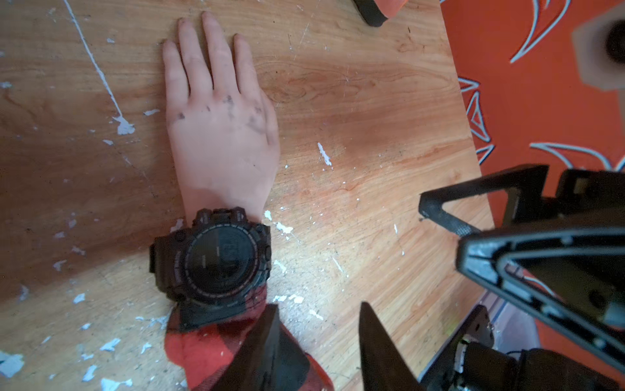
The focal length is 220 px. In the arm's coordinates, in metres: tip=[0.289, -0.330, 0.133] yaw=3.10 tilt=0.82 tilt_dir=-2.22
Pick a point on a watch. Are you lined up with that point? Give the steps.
Watch: at (211, 259)
Going straight down, the gripper lands at: (268, 284)
Offset right in the picture: about -0.037 m
Offset up in the picture: about 0.017 m
Picture right, in the arm's axes = (cos(yaw), sin(yaw)) = (cos(3.10), sin(3.10)) = (-0.999, 0.042)
Picture up, in the arm's axes = (-sin(yaw), cos(yaw)) = (-0.042, -0.999)
Move = offset right * picture right + offset up * picture up = -0.037 * (-0.999, 0.042) + 0.017 * (-0.042, -0.999) = (0.036, -0.019) m
New position = tip + move = (0.289, -0.330) + (0.036, -0.019) = (0.325, -0.349) m
Distance to move = sqrt(0.036^2 + (-0.019)^2) = 0.041 m
Lined up (within 0.02 m)? 0.041 >= 0.02, so no
